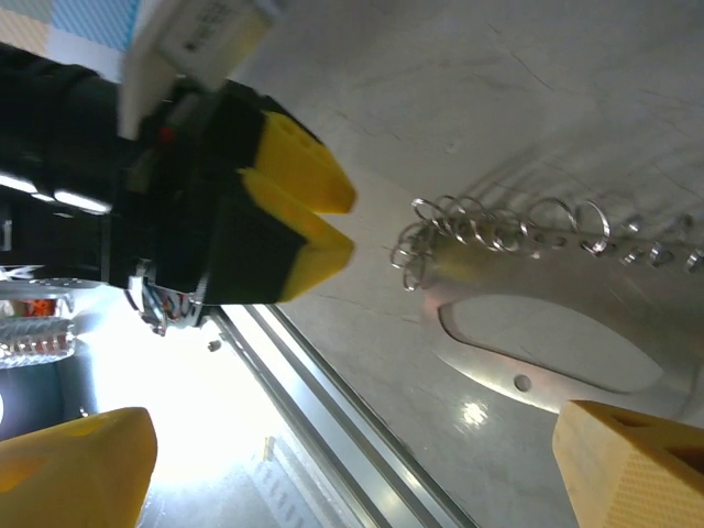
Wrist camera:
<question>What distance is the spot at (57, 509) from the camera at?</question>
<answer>approx. 2.6 in</answer>
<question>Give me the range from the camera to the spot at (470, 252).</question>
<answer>approx. 9.1 in</answer>
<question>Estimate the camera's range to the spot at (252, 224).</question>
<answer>approx. 6.4 in</answer>
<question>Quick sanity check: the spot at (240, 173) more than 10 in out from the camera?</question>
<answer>no</answer>
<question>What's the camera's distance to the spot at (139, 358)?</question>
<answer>approx. 20.3 in</answer>
